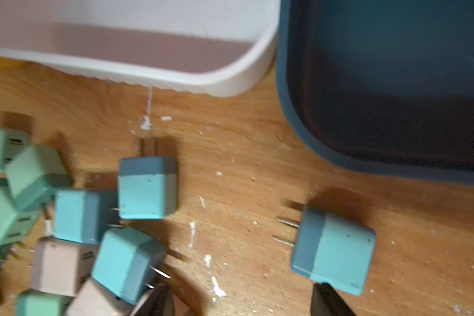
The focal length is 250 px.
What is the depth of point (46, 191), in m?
0.218
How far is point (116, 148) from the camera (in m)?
0.234
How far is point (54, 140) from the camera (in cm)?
25.2
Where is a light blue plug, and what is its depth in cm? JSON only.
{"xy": [148, 175], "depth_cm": 19.3}
